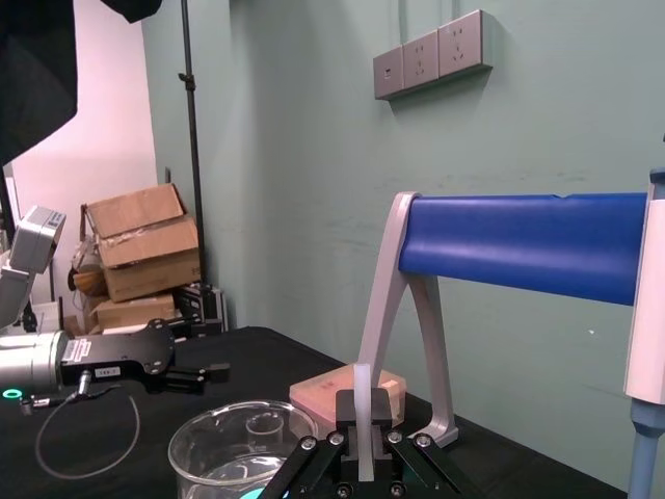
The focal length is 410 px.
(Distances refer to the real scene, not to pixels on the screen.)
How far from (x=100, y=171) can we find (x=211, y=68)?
1146 millimetres

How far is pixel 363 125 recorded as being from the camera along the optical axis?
981mm

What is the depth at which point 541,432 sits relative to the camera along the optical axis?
0.71 m

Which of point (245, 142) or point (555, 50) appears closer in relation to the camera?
point (555, 50)

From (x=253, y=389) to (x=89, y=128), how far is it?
2.32 meters

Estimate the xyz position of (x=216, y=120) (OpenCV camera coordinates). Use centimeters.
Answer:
(-49.5, -56.2, 168.3)

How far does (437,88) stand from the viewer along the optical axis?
79.4 centimetres

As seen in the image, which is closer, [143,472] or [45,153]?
[143,472]

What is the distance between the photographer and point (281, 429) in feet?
1.01

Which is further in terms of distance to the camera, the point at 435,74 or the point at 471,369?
the point at 471,369

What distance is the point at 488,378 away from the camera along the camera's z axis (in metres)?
0.78

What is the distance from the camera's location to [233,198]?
1647 millimetres

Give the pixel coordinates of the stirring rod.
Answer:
[363, 400]

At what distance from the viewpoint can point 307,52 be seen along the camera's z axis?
1124 mm

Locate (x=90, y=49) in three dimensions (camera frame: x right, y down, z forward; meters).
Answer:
(-1.367, -1.152, 2.256)

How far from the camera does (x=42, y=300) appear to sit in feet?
7.49

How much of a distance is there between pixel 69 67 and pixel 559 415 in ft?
4.69

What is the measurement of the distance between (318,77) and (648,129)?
0.79 metres
